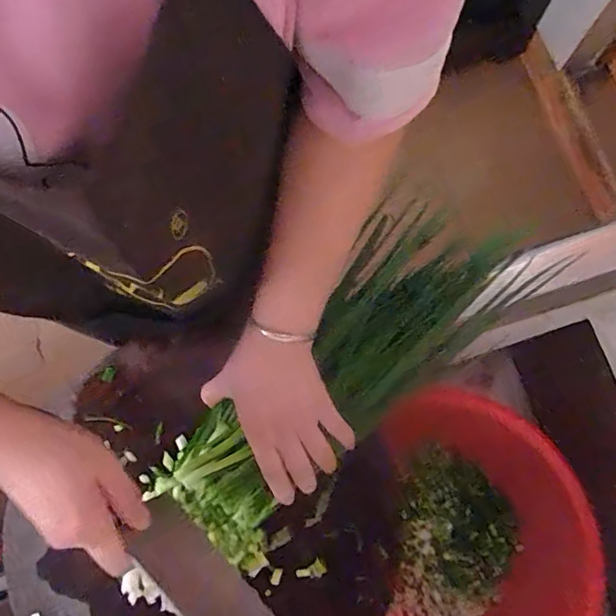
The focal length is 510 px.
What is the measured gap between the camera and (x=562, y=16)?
1.313m

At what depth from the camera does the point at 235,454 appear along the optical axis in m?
0.437

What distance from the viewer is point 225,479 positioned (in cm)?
43.5

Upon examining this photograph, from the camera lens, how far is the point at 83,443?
1.113 feet

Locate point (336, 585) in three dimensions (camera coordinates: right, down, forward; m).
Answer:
(0.025, 0.245, 0.448)

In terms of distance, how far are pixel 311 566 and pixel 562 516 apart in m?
0.374

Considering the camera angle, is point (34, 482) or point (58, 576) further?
point (58, 576)

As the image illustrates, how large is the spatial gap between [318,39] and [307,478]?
0.331m

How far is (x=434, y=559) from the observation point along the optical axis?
73.1 centimetres

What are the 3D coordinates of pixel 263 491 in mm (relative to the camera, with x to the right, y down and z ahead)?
(-38, 155, 432)

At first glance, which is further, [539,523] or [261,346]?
[539,523]

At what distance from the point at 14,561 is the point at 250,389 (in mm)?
271

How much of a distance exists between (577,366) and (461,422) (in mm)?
203

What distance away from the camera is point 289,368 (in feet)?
1.357

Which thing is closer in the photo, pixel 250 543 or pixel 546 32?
pixel 250 543

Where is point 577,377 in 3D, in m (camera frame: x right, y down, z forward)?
(0.319, 0.082, 0.602)

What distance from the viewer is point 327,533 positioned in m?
0.459

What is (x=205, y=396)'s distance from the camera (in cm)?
45.6

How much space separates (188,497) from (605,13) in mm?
1411

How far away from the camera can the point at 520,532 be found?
67.7cm

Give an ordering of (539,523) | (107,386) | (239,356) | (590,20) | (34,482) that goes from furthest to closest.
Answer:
(590,20)
(539,523)
(107,386)
(239,356)
(34,482)

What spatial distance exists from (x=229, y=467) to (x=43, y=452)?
0.156m

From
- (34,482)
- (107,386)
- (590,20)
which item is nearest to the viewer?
(34,482)
